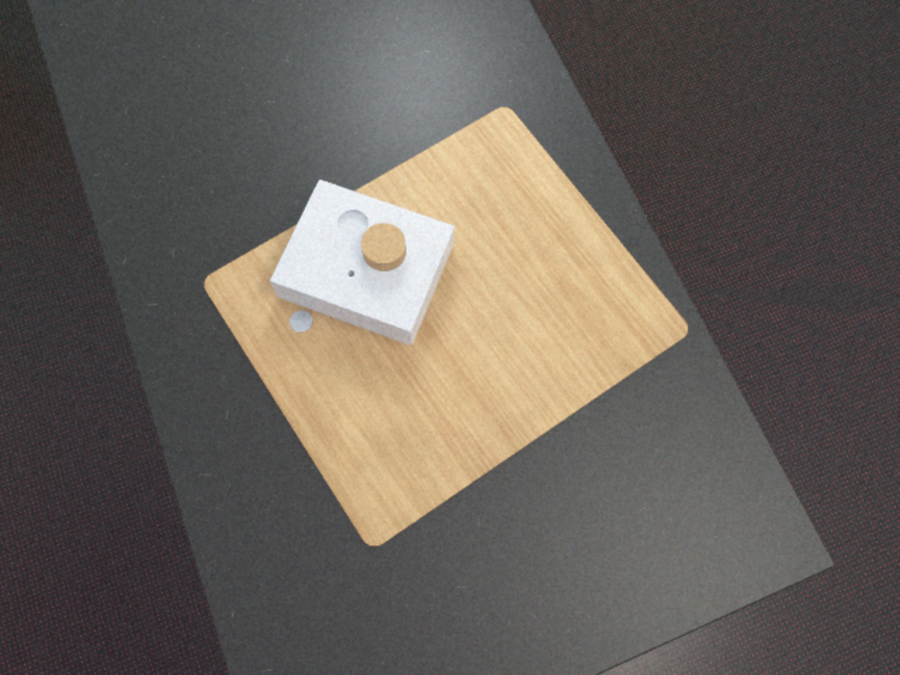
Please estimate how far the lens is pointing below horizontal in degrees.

71 deg

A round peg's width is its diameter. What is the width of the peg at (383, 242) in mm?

48 mm

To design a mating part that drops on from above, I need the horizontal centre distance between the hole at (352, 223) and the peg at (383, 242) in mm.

49 mm

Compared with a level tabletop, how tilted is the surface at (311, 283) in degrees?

0 deg

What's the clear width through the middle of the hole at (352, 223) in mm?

34 mm

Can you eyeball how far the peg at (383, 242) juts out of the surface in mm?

21 mm

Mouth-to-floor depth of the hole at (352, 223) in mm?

7 mm

